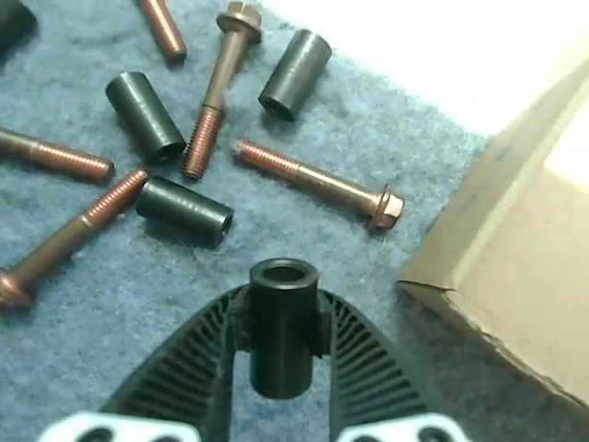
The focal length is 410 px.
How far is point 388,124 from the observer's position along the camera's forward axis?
0.184 metres

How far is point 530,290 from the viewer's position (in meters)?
0.179

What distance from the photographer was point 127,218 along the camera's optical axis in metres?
0.172

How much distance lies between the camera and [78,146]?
0.174 metres

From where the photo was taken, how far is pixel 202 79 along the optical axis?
0.592 feet

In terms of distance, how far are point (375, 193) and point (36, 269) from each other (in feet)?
0.444

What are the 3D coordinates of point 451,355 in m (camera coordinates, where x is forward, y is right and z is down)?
(0.175, 0.061, 0.056)

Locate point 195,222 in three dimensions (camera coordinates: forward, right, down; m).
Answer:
(0.160, -0.042, 0.000)

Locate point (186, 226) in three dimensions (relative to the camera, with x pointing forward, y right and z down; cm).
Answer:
(16.1, -4.6, 0.2)

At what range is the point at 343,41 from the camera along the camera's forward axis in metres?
0.187

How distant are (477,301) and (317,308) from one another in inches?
3.63

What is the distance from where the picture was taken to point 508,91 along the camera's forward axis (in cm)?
19.0

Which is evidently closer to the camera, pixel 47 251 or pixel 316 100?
pixel 47 251

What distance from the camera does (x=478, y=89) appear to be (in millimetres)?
189

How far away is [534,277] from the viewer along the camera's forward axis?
0.589ft

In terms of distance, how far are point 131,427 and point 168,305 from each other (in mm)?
102

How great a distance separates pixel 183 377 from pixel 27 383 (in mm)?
116

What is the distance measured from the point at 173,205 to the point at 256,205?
34 millimetres

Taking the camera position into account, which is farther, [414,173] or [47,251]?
[414,173]

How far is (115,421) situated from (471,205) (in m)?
0.127
